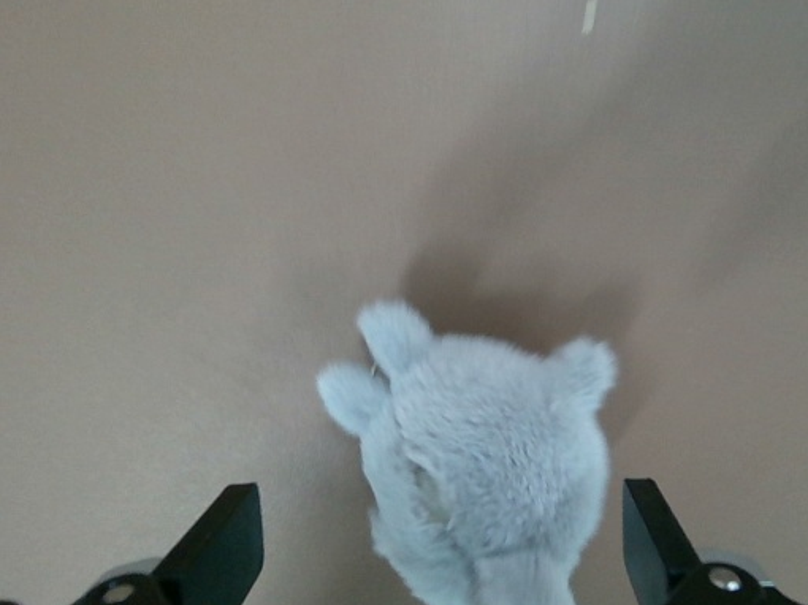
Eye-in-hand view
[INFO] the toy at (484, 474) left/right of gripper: right
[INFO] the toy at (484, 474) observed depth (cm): 16.3
